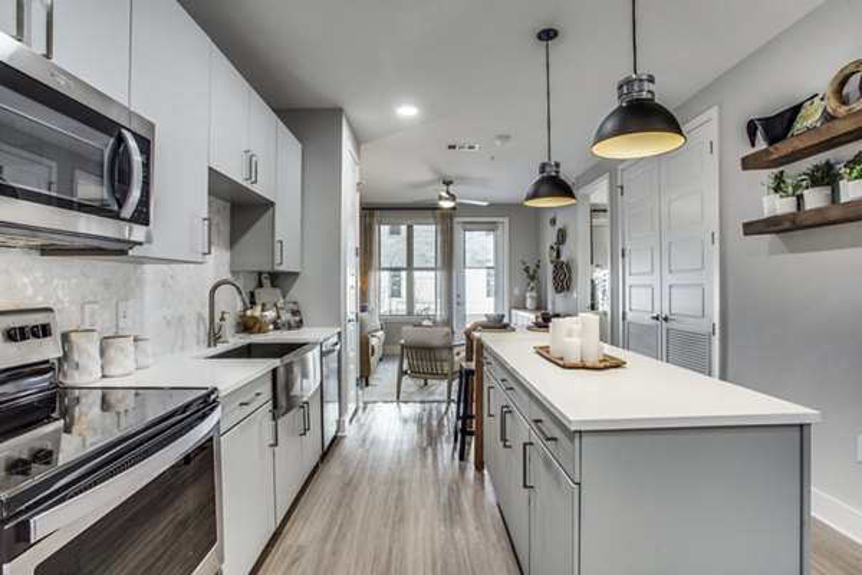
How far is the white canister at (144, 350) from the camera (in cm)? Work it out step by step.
Endpoints: (140, 336), (143, 369)
True span: about 13.6 cm
Span in the image = sqrt((143 - 140)^2 + (369 - 336)^2) = 33 px
Focal length: about 450 px
Depth = focal length * true span / span in the image = 450 * 13.6 / 33 = 185.5 cm
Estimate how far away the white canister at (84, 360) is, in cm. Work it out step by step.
Endpoints: (81, 328), (81, 385)
True span: about 19.7 cm
Span in the image = 385 - 328 = 57 px
Depth = focal length * true span / span in the image = 450 * 19.7 / 57 = 155.5 cm
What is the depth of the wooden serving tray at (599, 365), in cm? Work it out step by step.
Endpoints: (535, 352), (625, 364)
True span: about 38.5 cm
Span in the image = sqrt((625 - 535)^2 + (364 - 352)^2) = 91 px
Depth = focal length * true span / span in the image = 450 * 38.5 / 91 = 190.4 cm
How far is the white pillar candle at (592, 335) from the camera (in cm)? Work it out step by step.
Endpoints: (589, 312), (592, 364)
True span: about 22.4 cm
Span in the image = sqrt((592 - 589)^2 + (364 - 312)^2) = 52 px
Depth = focal length * true span / span in the image = 450 * 22.4 / 52 = 193.8 cm
